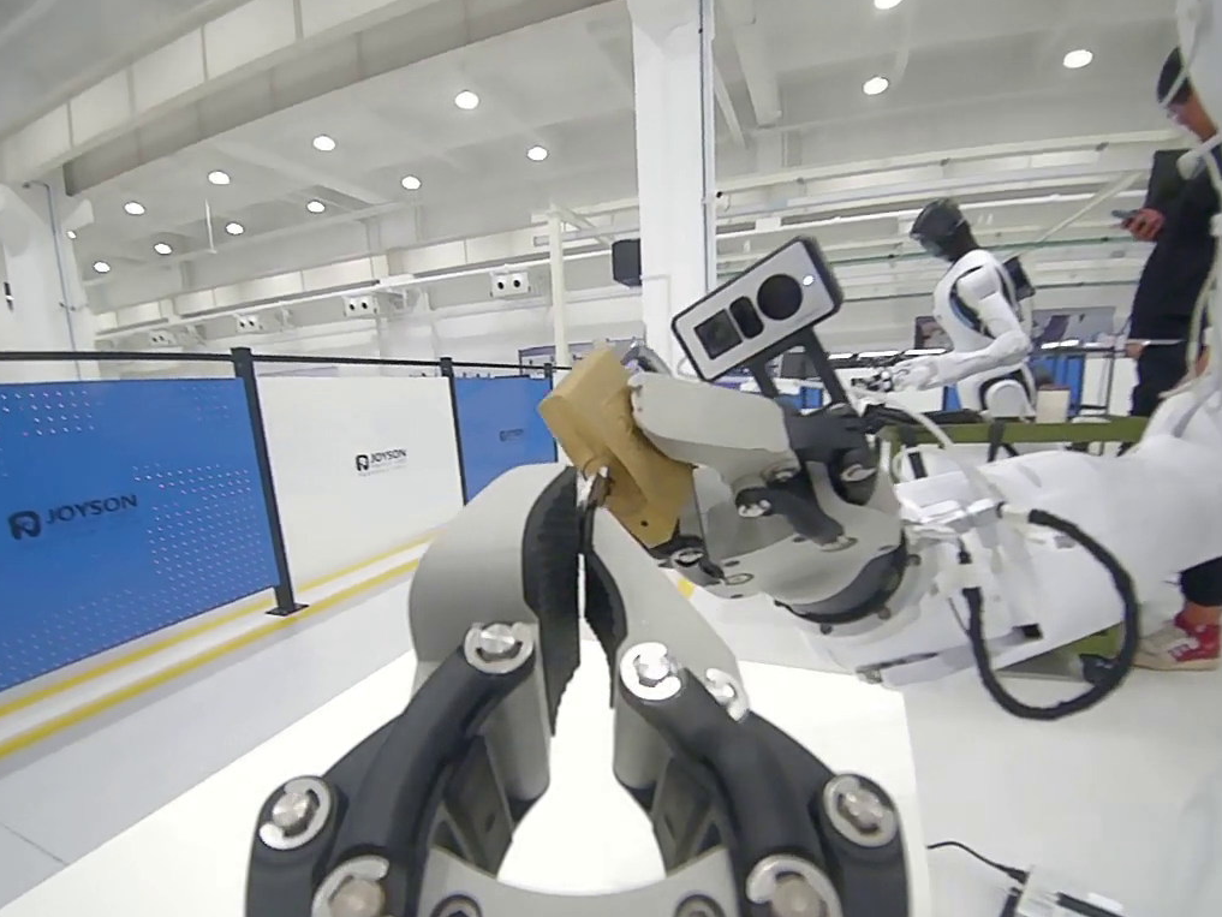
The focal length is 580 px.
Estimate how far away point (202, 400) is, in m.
2.206
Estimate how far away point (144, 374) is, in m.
2.136
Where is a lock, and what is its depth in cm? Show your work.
Position in the image: (606, 438)
Edges: (570, 371), (676, 533)
Size in pixels = sqrt((676 - 570)**2 + (533 - 371)**2) = 194 px
True size ~ 4.9 cm
Depth = focal length * true size / size in pixels = 580 * 4.9 / 194 = 14.6 cm
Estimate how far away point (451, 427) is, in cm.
369.0
